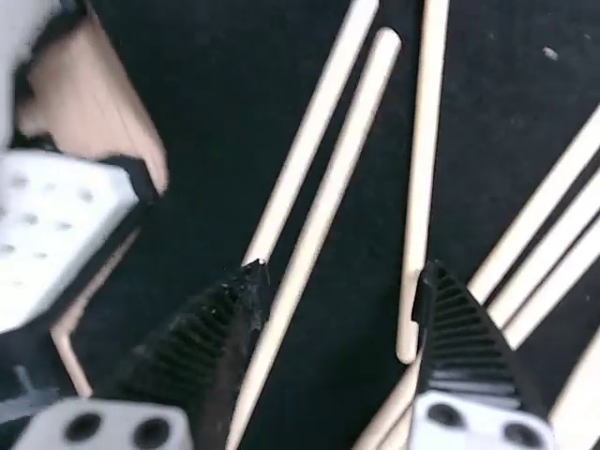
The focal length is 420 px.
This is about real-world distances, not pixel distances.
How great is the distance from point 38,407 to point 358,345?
104 mm

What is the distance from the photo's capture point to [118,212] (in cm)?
11.7

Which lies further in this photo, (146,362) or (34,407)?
(34,407)

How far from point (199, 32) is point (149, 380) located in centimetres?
9.2

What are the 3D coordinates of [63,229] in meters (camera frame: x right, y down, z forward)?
(-0.060, 0.003, 0.112)

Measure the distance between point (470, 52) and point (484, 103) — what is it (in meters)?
0.015

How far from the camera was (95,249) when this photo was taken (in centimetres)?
12.4

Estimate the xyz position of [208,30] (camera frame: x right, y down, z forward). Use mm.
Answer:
(-24, -53, 120)

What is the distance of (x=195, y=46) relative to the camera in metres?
0.121

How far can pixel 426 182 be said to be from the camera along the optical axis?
0.124m

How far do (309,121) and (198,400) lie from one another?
7.8 cm

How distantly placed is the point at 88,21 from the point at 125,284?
7.8 cm

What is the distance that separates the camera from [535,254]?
127mm

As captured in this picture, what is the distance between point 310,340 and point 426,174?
2.45 inches

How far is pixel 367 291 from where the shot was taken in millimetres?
132

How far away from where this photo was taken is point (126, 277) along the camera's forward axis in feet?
0.438

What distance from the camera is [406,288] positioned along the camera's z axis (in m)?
0.130

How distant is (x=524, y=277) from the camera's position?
0.128 m

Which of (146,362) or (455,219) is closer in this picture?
(146,362)

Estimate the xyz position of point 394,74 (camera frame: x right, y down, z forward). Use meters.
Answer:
(0.028, -0.040, 0.120)
